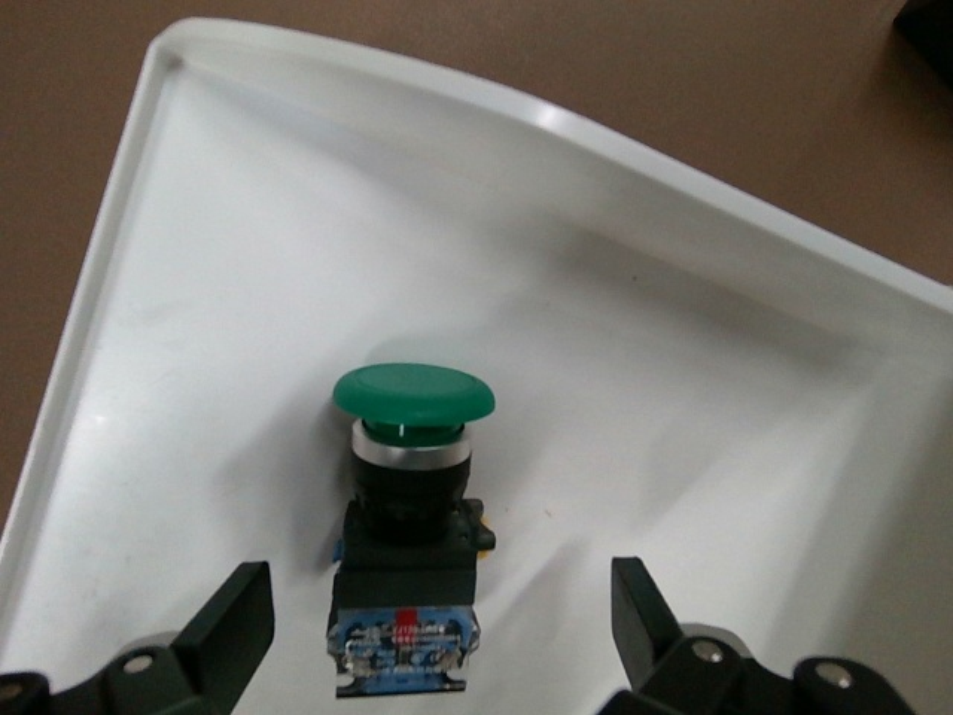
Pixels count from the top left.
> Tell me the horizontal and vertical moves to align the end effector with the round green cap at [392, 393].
1.0 centimetres left; 5.5 centimetres up.
